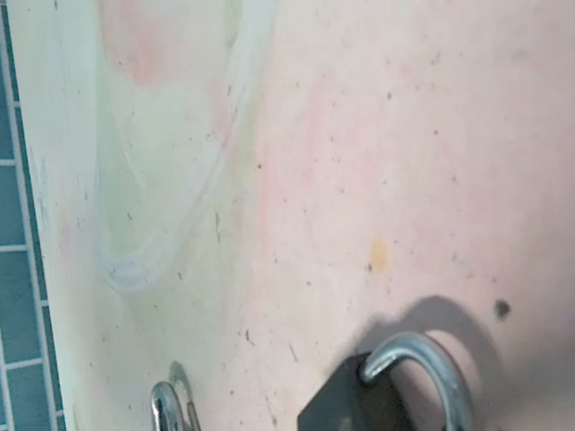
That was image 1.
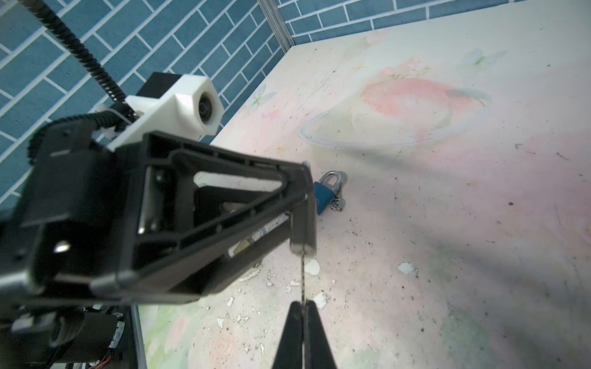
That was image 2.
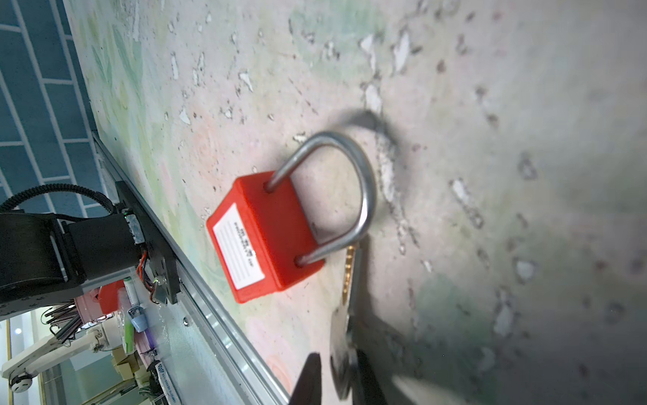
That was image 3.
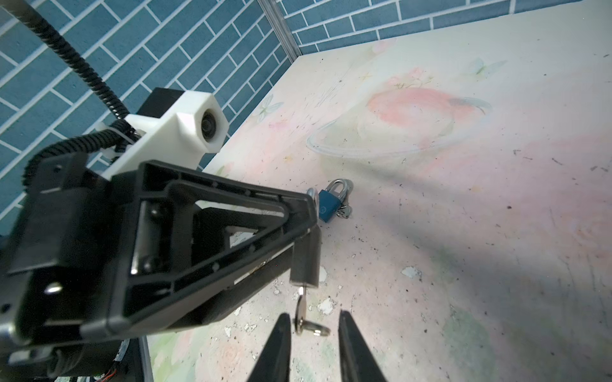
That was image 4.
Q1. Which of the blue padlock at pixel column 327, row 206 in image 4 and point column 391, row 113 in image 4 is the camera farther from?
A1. Point column 391, row 113 in image 4

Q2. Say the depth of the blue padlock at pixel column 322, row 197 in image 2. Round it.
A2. 28 centimeters

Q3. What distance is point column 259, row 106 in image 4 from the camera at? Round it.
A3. 63 centimeters

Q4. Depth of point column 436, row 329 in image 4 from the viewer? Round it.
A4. 18 centimeters

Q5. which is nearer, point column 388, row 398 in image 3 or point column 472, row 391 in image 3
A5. Point column 472, row 391 in image 3

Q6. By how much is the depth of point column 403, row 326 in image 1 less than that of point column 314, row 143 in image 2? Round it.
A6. 26 centimeters

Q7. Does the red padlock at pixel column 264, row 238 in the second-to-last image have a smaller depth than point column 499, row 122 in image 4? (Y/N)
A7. Y

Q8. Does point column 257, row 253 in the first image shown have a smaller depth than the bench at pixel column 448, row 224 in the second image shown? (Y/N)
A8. Y

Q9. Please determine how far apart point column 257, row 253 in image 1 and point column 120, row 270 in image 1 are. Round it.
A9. 18 centimeters

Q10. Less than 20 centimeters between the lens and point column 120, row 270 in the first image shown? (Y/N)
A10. N

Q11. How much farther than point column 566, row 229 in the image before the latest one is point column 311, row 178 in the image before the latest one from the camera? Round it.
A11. 5 centimeters

